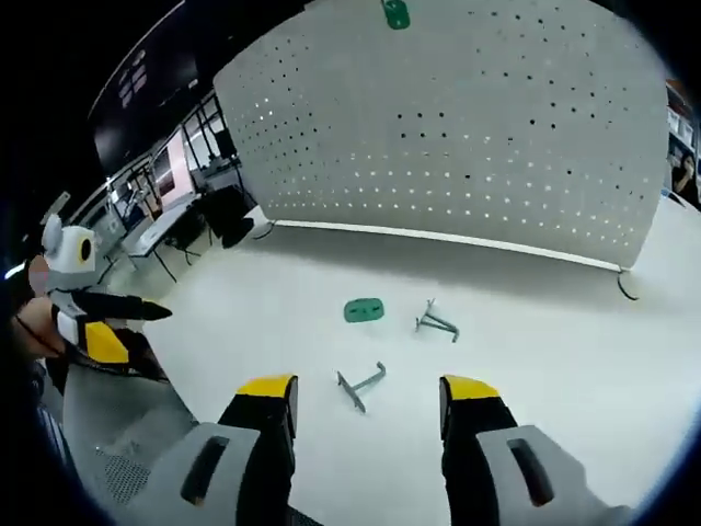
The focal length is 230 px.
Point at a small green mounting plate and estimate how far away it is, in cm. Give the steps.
Location: (366, 309)
Edges: (345, 312), (383, 307)
Size in pixels = √((383 - 345)² + (312 - 307)²) = 38 px
Actual size ≈ 4.3 cm
Depth = focal length × actual size / size in pixels = 230 × 4.3 / 38 = 26.0 cm
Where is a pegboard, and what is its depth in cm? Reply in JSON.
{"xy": [500, 119], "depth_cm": 17.7}
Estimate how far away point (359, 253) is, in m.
0.343
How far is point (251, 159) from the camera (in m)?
0.381
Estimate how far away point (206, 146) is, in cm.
365.2
